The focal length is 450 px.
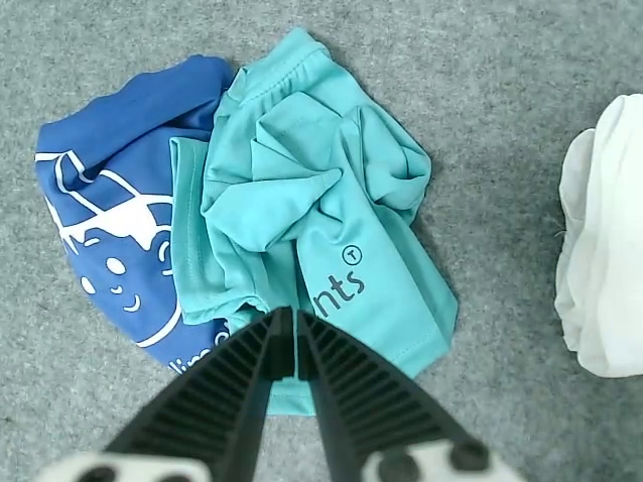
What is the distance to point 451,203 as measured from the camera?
0.930 feet

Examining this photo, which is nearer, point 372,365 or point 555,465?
point 372,365

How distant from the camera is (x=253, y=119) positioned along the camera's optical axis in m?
0.261

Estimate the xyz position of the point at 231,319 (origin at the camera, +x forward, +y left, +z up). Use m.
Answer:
(0.255, 0.051, -0.044)

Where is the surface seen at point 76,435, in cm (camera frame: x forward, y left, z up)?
(30.6, 16.5, -13.1)

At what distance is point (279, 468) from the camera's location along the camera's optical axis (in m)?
0.287

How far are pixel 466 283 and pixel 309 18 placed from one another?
201mm

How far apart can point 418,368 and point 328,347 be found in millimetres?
163

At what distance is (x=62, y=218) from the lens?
0.245 m

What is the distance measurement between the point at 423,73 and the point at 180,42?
167 mm

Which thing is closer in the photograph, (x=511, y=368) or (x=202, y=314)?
(x=202, y=314)

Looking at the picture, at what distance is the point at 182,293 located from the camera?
0.818 feet

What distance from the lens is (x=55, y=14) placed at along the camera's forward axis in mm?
329

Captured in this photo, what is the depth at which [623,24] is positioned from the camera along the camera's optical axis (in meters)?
0.277

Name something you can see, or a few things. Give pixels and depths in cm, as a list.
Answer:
- blue shirt (101, 222): 24.7 cm

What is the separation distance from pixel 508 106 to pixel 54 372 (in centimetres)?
34.6

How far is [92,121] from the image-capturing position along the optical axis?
259 mm

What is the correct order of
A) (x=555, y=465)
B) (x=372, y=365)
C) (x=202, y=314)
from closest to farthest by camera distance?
1. (x=372, y=365)
2. (x=202, y=314)
3. (x=555, y=465)
